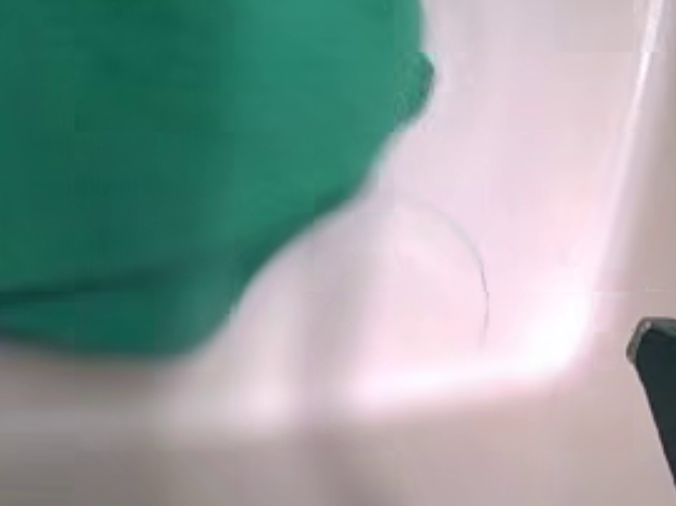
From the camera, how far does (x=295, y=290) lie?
0.676 ft

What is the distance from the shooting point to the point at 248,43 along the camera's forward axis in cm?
17.1

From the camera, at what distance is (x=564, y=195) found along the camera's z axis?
244mm

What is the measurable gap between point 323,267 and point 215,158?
0.050 metres

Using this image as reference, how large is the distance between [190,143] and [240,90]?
0.56 inches

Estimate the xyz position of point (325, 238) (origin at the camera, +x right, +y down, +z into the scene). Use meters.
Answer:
(-0.003, -0.003, 0.207)

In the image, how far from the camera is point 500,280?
24.0 centimetres

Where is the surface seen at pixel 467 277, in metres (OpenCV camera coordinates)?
(0.030, 0.006, 0.235)

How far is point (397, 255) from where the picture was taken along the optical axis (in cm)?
22.2

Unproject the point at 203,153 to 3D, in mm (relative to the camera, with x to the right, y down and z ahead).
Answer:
(-23, -17, 165)

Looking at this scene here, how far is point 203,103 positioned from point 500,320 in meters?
0.108

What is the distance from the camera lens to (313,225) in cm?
19.7

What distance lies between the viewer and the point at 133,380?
7.09 inches

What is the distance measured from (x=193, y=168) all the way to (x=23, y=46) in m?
0.036

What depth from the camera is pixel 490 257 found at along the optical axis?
0.778 feet

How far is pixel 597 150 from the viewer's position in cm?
24.4

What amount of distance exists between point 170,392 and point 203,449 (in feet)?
0.061
